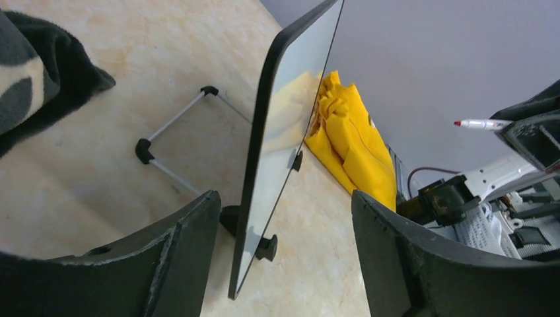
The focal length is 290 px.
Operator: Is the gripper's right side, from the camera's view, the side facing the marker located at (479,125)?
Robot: yes
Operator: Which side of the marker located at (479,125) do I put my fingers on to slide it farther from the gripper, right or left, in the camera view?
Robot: left
